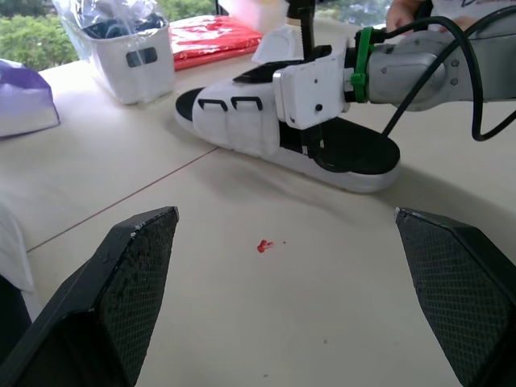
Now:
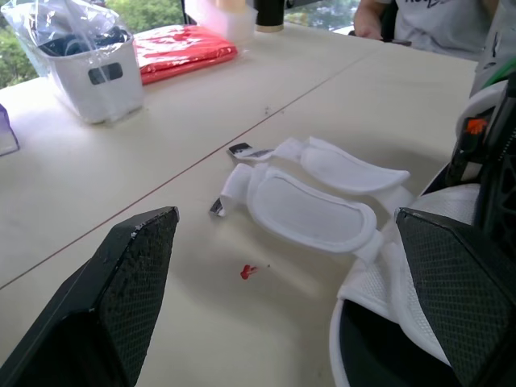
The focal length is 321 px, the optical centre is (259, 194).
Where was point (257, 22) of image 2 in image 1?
[288, 15]
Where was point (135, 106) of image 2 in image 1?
[166, 91]
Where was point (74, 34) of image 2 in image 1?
[115, 19]
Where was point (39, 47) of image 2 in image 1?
[83, 29]
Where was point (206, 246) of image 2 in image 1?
[227, 220]
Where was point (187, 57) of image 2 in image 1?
[218, 46]
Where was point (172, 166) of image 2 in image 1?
[198, 147]
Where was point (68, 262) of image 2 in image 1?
[100, 226]
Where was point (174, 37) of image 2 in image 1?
[206, 26]
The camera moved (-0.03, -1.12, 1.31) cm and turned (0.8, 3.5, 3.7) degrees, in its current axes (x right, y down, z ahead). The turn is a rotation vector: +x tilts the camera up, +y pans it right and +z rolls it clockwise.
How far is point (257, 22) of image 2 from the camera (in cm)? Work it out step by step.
Match in image 1: (288, 15)
Lens distortion: small
With the camera's turn undone = (288, 15) rotated by (-0.8, -3.5, -3.7) degrees = (257, 20)
Parallax in y = 20 − 22 = -2 px, too small to triangulate
Estimated depth ≈ 60.1 cm
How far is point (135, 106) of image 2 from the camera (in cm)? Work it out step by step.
Match in image 1: (166, 91)
Lens distortion: small
With the camera's turn undone = (166, 91) rotated by (-0.8, -3.5, -3.7) degrees = (138, 101)
Parallax in y = 101 − 106 = -5 px, too small to triangulate
Estimated depth ≈ 37.2 cm
